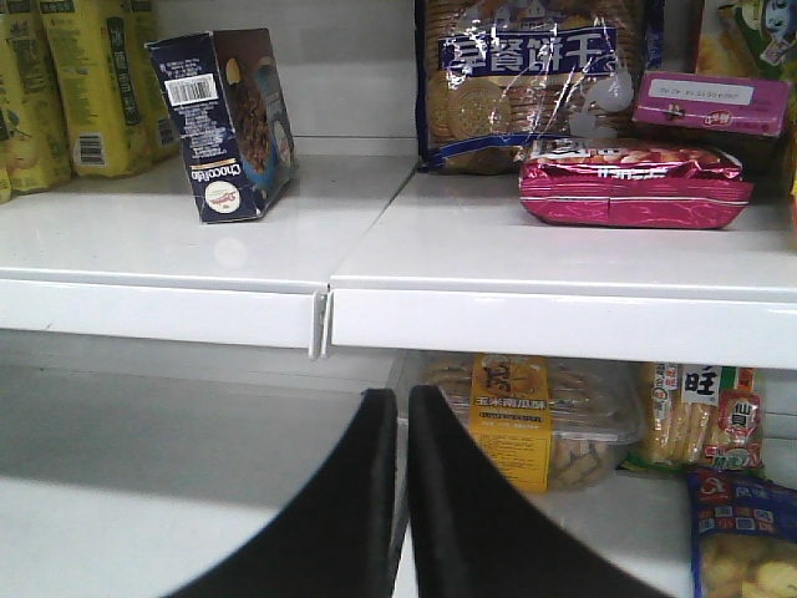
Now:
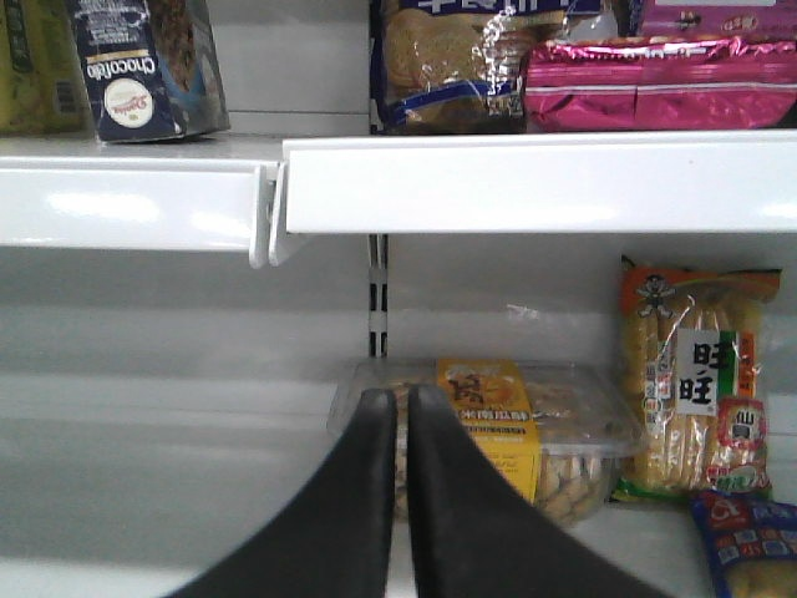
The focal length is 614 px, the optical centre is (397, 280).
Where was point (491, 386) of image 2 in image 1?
[518, 375]
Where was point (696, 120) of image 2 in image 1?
[661, 220]
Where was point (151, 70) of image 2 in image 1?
[237, 172]
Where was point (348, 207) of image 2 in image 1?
[373, 332]
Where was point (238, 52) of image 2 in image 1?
[304, 86]
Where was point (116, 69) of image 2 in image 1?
[212, 174]
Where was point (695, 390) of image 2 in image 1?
[700, 383]
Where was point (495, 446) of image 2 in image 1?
[514, 431]
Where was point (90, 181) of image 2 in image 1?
[206, 300]
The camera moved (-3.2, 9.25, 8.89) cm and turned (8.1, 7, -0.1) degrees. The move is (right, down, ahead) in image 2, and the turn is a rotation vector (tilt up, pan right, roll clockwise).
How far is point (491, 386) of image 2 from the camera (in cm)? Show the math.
In image 1: (518, 375)
Lens distortion: small
Without the rotation = (518, 375) rotated by (-8.1, -7, 0.1) degrees = (444, 464)
Shift in y = 464 − 386 = 78 px
Pixels from centre = 464 − 280 = 184 px
Depth = (focal length × move down − pixels from centre × move ahead) ÷ shift = (614 × 9.25 − 184 × 8.89) ÷ 78 = (5679.5 − 1635.76) ÷ 78 = 4043.74 ÷ 78 = 51.8 cm
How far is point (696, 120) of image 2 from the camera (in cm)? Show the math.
In image 1: (661, 220)
Lens distortion: small
Without the rotation = (661, 220) rotated by (-8.1, -7, 0.1) degrees = (575, 308)
Shift in y = 308 − 120 = 188 px
Pixels from centre = 308 − 280 = 28 px
Depth = (focal length × move down − pixels from centre × move ahead) ÷ shift = (614 × 9.25 − 28 × 8.89) ÷ 188 = (5679.5 − 248.92) ÷ 188 = 5430.58 ÷ 188 = 28.9 cm
